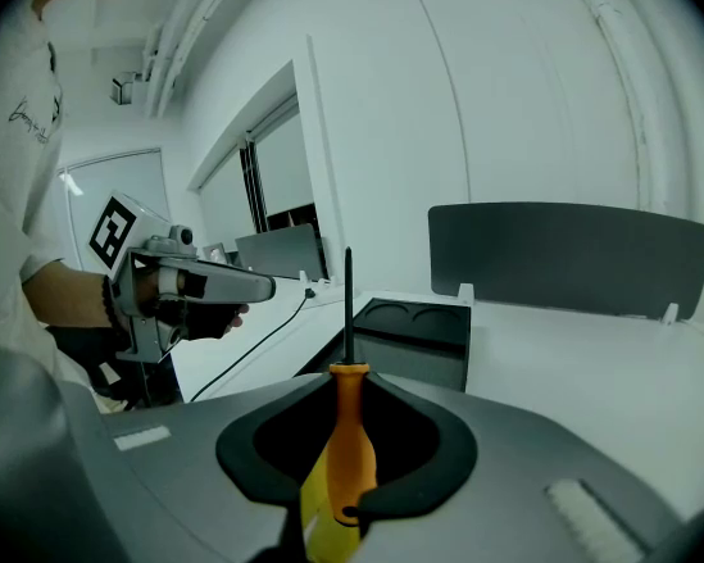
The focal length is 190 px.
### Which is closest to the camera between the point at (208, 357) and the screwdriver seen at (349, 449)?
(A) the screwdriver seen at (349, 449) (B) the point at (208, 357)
A

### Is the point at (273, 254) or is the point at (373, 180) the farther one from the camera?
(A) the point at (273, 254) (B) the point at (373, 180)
A

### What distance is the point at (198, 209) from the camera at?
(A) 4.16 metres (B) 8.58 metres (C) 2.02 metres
C

